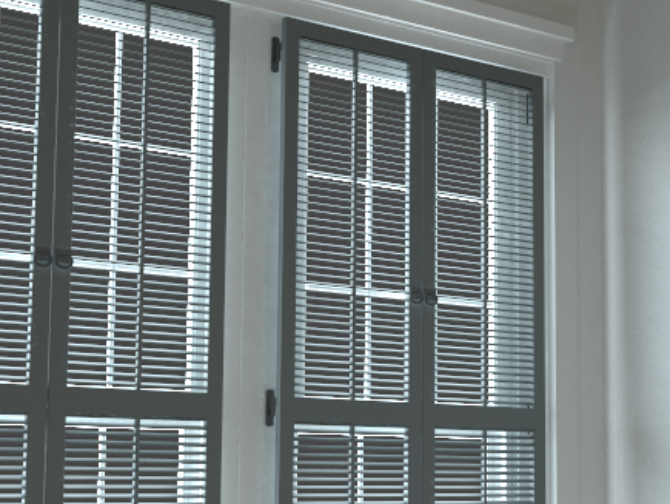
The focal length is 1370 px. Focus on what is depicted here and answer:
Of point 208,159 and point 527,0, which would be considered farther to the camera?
point 527,0

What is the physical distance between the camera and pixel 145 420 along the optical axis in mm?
3257

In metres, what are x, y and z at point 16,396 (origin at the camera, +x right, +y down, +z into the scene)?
(-0.69, 0.32, 3.00)

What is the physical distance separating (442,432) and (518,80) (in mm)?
1026

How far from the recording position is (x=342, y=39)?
142 inches

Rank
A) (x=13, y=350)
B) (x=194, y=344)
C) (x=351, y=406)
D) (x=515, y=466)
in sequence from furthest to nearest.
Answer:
(x=515, y=466) > (x=351, y=406) > (x=194, y=344) > (x=13, y=350)

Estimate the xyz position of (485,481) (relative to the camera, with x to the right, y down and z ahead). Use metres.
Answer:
(0.41, 0.62, 3.66)

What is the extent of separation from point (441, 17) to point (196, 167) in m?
0.87

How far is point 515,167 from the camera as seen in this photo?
3.96m

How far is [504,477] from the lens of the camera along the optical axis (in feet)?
12.4

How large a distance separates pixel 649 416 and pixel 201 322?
1.32m

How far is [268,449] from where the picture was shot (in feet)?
11.1

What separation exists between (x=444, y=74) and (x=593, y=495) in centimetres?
128

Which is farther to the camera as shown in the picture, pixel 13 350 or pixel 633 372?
pixel 633 372

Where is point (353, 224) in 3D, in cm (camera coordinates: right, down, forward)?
(5, -7, 354)

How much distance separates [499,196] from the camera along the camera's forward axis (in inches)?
154

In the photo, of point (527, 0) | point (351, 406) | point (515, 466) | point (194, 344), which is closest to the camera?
point (194, 344)

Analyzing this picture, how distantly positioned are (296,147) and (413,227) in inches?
15.7

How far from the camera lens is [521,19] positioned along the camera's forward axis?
394 cm

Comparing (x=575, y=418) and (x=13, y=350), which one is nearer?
(x=13, y=350)

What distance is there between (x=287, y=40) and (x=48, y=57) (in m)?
0.64

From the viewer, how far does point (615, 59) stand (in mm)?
4064

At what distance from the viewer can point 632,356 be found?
3869 mm
